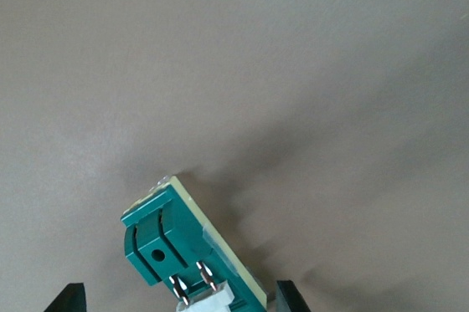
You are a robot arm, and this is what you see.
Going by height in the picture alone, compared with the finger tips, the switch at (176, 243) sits higher.
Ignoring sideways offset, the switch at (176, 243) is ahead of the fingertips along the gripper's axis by 3.4 cm.
